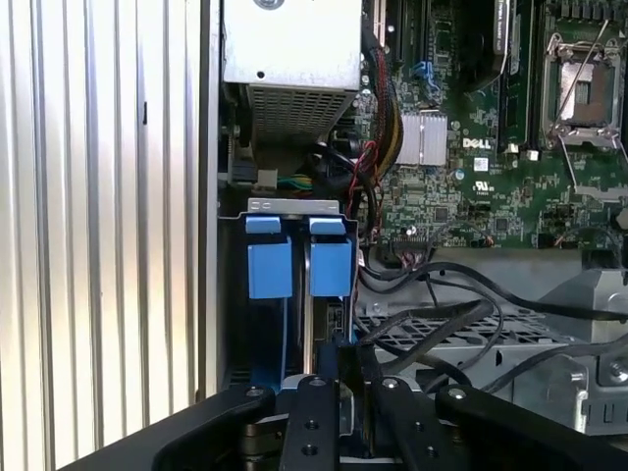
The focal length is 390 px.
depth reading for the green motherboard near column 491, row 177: 13.5 in
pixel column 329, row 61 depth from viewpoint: 6.9 in
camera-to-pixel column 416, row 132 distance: 12.8 in
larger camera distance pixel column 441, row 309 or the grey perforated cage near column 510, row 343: pixel column 441, row 309
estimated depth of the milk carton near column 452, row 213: not visible
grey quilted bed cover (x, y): no grey quilted bed cover in view
